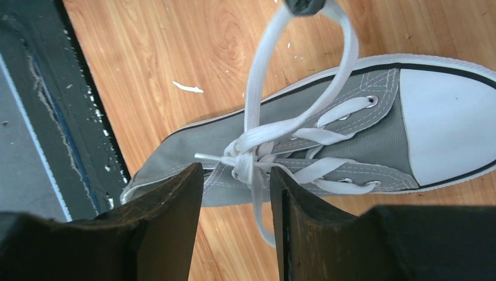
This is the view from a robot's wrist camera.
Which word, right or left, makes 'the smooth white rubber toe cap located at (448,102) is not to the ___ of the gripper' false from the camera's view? Right
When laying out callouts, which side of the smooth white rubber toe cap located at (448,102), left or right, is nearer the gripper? Left
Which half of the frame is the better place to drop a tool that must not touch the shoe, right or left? Left
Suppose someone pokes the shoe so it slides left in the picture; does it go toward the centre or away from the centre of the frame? Toward the centre
